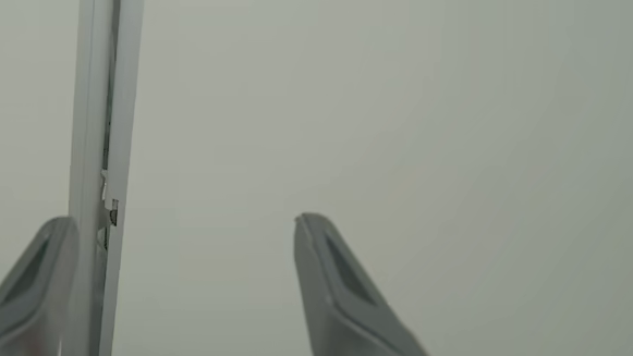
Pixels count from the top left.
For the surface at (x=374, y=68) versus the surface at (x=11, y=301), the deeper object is the surface at (x=374, y=68).
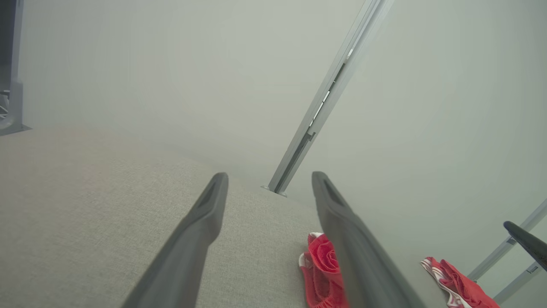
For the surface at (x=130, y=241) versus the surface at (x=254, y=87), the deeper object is the surface at (x=254, y=87).
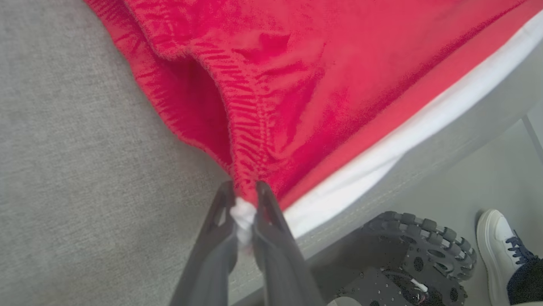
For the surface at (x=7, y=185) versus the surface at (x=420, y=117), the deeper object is the surface at (x=420, y=117).
